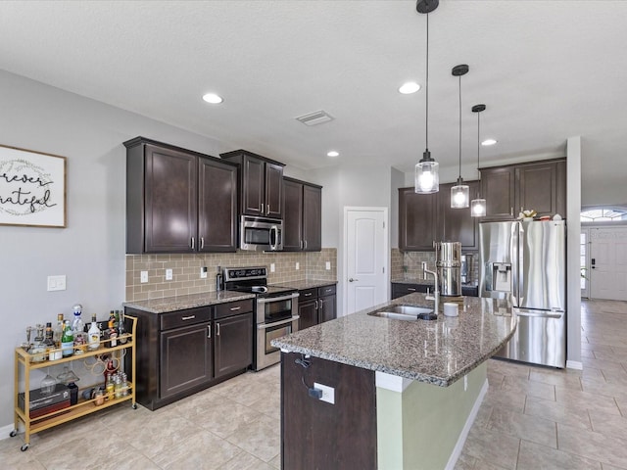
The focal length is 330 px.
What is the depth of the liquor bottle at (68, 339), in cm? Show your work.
Opposite edges: (67, 320), (67, 357)
Actual size ≈ 27.7 cm
Size in pixels = 357 - 320 = 37 px
Distance from the camera = focal length * actual size / size in pixels = 330 * 27.7 / 37 = 247.1 cm
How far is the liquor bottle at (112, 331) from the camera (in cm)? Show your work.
Opposite edges: (110, 311), (114, 346)
Actual size ≈ 30.3 cm
Size in pixels = sqrt((114 - 110)^2 + (346 - 311)^2) = 35 px
Distance from the camera = focal length * actual size / size in pixels = 330 * 30.3 / 35 = 285.7 cm
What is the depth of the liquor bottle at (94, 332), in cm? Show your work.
Opposite edges: (94, 314), (94, 349)
Actual size ≈ 28.7 cm
Size in pixels = 349 - 314 = 35 px
Distance from the camera = focal length * actual size / size in pixels = 330 * 28.7 / 35 = 270.6 cm
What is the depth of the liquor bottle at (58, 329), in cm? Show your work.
Opposite edges: (60, 313), (57, 345)
Actual size ≈ 26.1 cm
Size in pixels = sqrt((60 - 57)^2 + (345 - 313)^2) = 32 px
Distance from the camera = focal length * actual size / size in pixels = 330 * 26.1 / 32 = 269.2 cm
